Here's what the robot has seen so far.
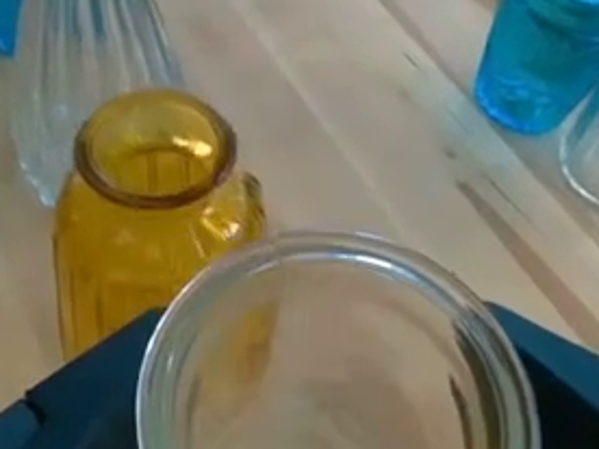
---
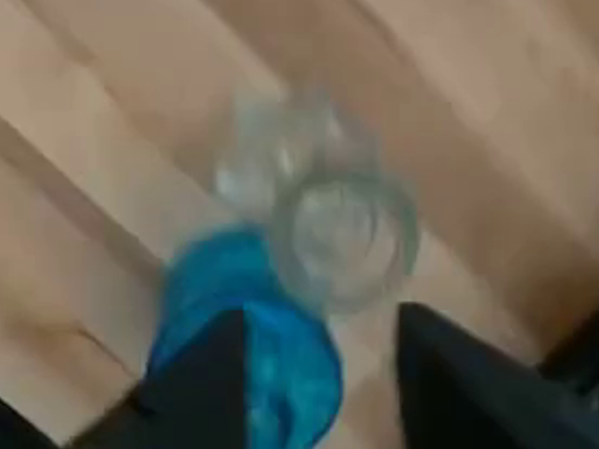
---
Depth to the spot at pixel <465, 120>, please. Estimated at 29.1 centimetres.
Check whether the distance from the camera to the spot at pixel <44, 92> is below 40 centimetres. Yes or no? Yes
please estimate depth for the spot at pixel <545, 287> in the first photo The spot at pixel <545, 287> in the first photo sits about 33.9 centimetres away.
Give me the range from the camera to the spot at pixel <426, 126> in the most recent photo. Close to 29.0 centimetres.
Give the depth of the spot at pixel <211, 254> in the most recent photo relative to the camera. Approximately 27.3 centimetres.
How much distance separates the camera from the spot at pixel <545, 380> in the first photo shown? 8.1 centimetres or so.
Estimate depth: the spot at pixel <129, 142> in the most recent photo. Somewhere near 28.0 centimetres.
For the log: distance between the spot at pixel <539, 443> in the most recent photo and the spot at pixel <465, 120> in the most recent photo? approx 23.8 centimetres
